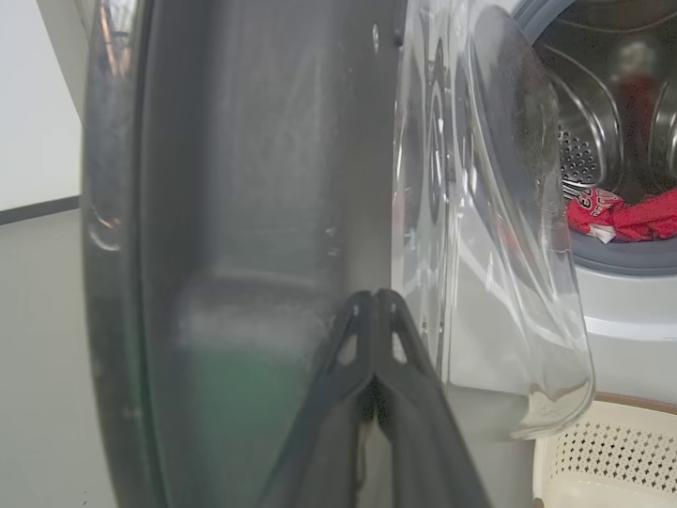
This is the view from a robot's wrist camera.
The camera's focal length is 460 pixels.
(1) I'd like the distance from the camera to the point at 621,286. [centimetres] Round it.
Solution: 51
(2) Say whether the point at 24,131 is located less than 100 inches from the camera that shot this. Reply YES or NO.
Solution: YES
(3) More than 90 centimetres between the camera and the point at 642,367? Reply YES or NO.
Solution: NO
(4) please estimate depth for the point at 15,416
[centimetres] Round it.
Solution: 85
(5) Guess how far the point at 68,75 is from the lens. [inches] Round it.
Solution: 58
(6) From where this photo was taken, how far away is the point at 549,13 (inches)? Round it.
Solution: 16
